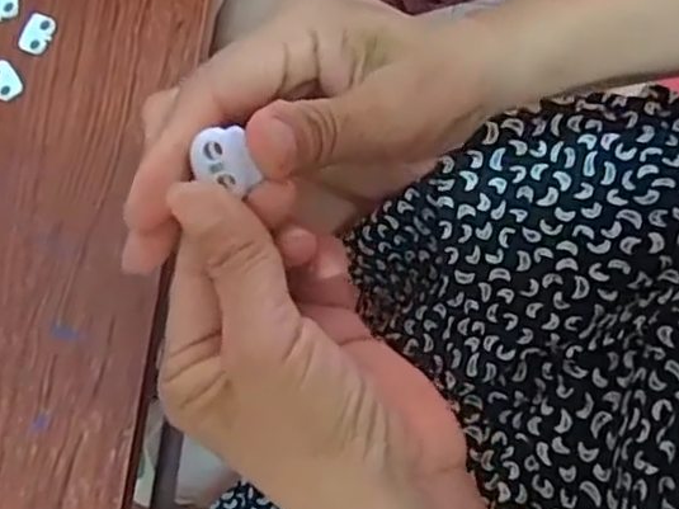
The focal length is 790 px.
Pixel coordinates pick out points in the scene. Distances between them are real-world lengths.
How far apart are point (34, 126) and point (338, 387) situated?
0.230 meters

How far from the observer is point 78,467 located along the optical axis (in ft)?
1.098

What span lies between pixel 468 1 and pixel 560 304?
0.580 meters

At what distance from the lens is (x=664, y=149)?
44.7 cm

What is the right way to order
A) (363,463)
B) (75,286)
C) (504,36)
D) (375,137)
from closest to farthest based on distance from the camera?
(363,463) → (375,137) → (504,36) → (75,286)

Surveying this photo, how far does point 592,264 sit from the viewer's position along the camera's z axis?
439mm

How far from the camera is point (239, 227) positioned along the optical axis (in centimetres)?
23.2

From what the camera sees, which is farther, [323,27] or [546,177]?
[546,177]

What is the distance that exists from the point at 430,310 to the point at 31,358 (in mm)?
247

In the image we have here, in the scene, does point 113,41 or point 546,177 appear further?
point 546,177

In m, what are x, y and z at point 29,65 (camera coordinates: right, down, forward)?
(-0.143, -0.087, 0.373)

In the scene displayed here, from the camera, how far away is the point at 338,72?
26.0 cm

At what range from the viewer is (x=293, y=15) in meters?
0.251

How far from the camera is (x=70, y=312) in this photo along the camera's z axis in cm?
34.9

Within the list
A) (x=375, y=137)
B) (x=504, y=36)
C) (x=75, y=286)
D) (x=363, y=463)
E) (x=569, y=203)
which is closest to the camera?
(x=363, y=463)

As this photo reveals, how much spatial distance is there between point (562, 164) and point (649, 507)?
0.616 feet

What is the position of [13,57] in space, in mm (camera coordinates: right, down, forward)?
(-151, -91, 374)

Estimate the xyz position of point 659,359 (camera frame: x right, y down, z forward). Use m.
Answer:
(0.164, 0.054, 0.401)

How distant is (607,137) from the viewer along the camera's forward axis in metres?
0.441

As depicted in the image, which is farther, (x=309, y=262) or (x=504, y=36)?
(x=504, y=36)

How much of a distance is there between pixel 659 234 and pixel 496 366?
0.384 feet

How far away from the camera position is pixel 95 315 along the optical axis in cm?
35.0

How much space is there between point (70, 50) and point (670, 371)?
1.078 feet
